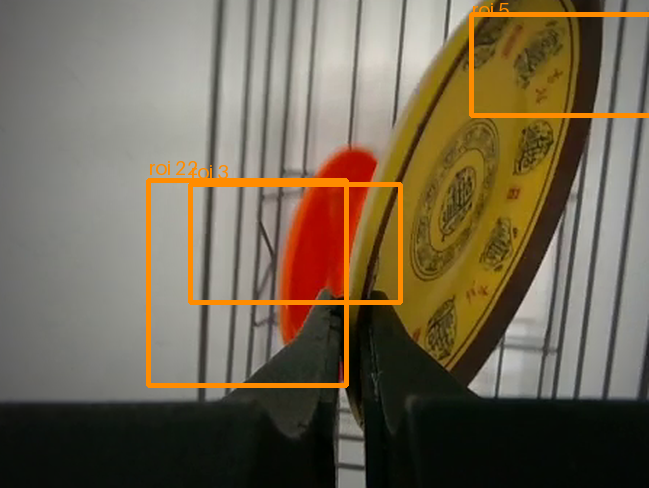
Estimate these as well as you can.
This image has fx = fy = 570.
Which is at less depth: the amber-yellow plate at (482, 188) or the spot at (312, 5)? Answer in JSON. {"value": "amber-yellow plate at (482, 188)"}
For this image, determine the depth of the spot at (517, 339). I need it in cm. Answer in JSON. {"value_cm": 41.0}
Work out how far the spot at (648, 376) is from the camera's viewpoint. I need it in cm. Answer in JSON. {"value_cm": 40.6}
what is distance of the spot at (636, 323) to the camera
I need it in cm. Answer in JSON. {"value_cm": 40.1}
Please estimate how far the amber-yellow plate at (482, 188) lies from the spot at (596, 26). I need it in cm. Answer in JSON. {"value_cm": 6.6}
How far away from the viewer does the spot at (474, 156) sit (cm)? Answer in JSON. {"value_cm": 18.3}
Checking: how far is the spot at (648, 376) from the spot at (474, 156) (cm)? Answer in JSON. {"value_cm": 31.6}
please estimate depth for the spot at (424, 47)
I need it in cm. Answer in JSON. {"value_cm": 38.8}
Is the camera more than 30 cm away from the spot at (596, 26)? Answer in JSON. {"value": false}
